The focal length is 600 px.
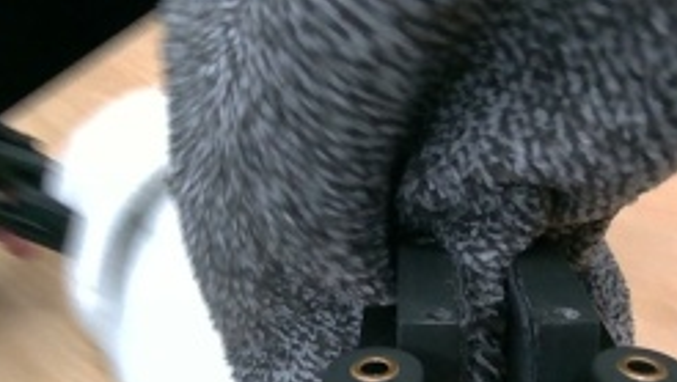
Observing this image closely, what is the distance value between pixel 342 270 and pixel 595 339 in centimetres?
3.9

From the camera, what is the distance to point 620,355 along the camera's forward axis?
0.224ft

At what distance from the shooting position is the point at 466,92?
8.1 centimetres

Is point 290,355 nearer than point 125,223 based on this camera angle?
Yes

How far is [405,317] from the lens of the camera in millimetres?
75

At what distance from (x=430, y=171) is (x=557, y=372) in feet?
0.11

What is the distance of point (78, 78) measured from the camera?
601mm

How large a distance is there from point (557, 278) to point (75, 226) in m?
0.25

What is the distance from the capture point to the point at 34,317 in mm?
386

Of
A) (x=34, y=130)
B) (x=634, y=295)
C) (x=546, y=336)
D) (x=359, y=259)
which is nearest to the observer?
(x=546, y=336)

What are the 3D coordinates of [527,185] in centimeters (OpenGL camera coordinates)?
(2.6, 0.1, -8.1)

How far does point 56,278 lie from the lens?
406mm

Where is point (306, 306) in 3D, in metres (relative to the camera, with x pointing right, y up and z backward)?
(-0.005, -0.019, -0.100)

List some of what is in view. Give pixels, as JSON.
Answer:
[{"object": "cloth", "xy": [529, 75]}]

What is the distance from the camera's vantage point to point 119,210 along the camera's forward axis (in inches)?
10.52

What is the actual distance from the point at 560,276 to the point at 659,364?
1.9 cm

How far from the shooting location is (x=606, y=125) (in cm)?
7.2

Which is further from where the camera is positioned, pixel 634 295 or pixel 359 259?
pixel 634 295
